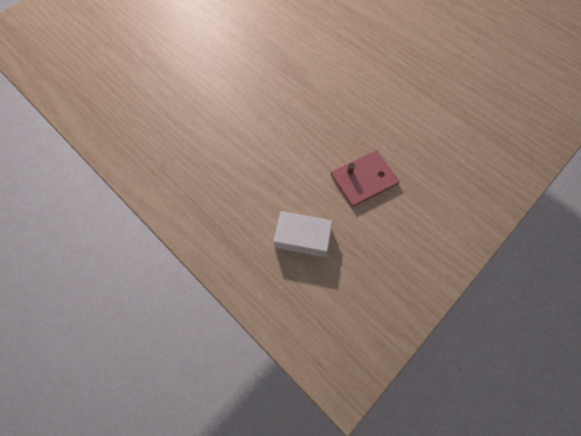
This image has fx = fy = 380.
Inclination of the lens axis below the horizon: 67 degrees
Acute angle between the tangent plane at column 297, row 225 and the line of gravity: 90 degrees
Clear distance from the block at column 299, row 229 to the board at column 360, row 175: 0.042 meters
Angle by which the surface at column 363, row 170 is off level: 0 degrees
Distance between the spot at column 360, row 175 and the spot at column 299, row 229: 0.125 meters
